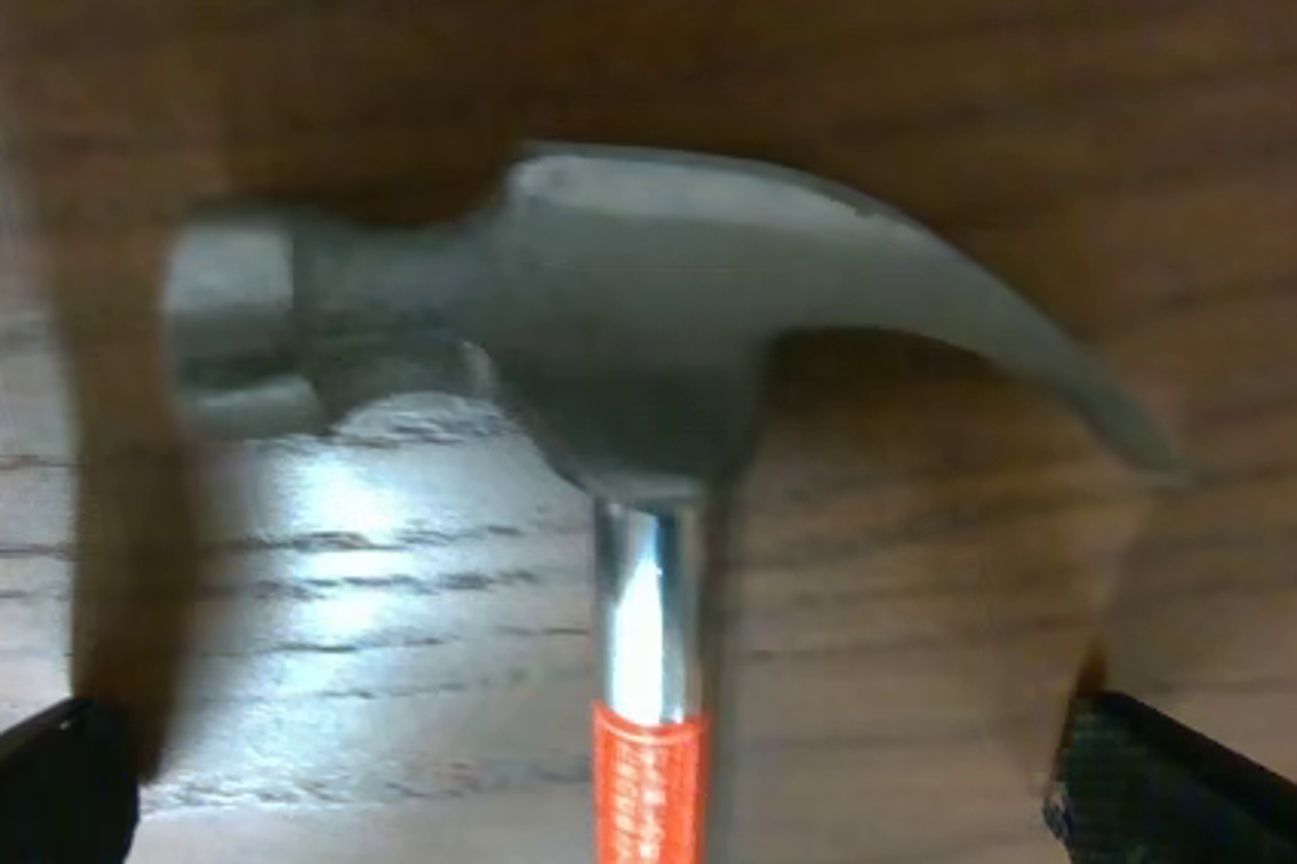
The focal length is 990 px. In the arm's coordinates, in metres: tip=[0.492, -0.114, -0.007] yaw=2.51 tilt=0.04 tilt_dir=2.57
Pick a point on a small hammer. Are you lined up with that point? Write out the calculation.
Small hammer: at (590, 306)
Where the gripper would land: (574, 777)
Gap right in the image ≈ 0.001 m
Gap up in the image ≈ 0.051 m
Image right, in the arm's axes = (cos(yaw), sin(yaw)) = (cos(2.51), sin(2.51)) = (-0.807, 0.590)
Image up, in the arm's axes = (-sin(yaw), cos(yaw)) = (-0.590, -0.807)
Move = gap right * image right + gap up * image up = 0.001 * (-0.807, 0.590) + 0.051 * (-0.590, -0.807) = (-0.031, -0.041) m
New position = tip + move = (0.492, -0.114) + (-0.031, -0.041) = (0.461, -0.155) m
Distance to move = sqrt((-0.031)^2 + (-0.041)^2) = 0.051 m
Lined up (within 0.02 m)? 0.051 >= 0.02, so no
